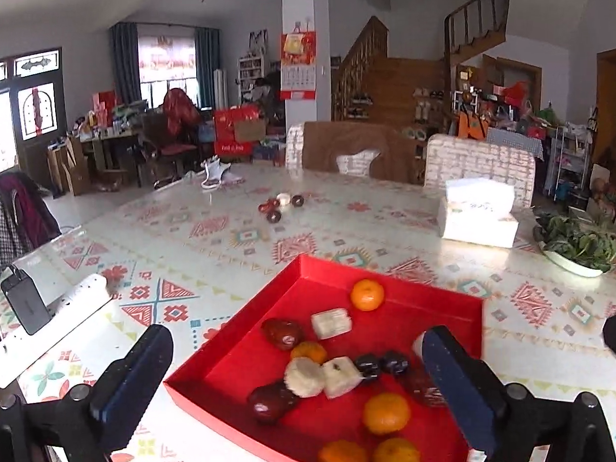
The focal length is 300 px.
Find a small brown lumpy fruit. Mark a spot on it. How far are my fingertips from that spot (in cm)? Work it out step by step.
Where the fingertips would meet: pixel (297, 317), depth ~ 13.1 cm
Small brown lumpy fruit: pixel (284, 334), depth ~ 27.1 cm
Ahead = object depth - fingertip depth = 27.1 - 13.1 = 14.0 cm
Right of the fingertips ~ -1.3 cm
Down from the fingertips ~ 5.4 cm
Total distance = sqrt(ahead**2 + right**2 + down**2) = sqrt(14.0**2 + (-1.3)**2 + 5.4**2) = 15.1 cm
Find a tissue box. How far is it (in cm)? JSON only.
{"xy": [484, 228], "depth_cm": 44.6}
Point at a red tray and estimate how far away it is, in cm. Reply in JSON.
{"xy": [211, 387], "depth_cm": 24.0}
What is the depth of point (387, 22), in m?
4.330
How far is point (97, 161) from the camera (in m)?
3.523
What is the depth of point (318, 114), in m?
2.610
